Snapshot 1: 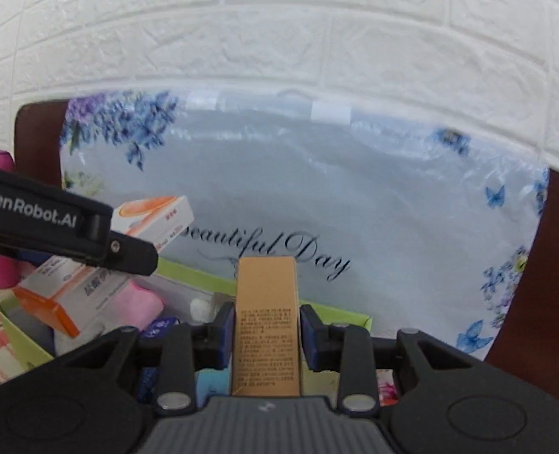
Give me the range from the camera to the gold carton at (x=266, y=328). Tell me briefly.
Somewhere near 124 millimetres.

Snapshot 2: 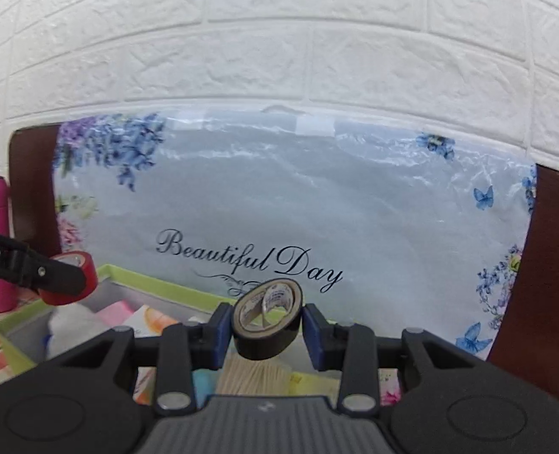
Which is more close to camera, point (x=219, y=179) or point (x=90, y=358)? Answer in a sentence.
Point (x=90, y=358) is the nearer one.

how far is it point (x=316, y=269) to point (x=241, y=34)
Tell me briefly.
Approximately 215 millimetres.

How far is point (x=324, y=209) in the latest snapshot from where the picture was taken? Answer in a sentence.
It's about 239 millimetres away.

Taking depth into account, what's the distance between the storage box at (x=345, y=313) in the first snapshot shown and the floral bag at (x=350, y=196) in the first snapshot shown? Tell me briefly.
About 97 millimetres.

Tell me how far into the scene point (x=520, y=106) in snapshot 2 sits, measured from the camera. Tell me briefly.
About 195 millimetres from the camera.

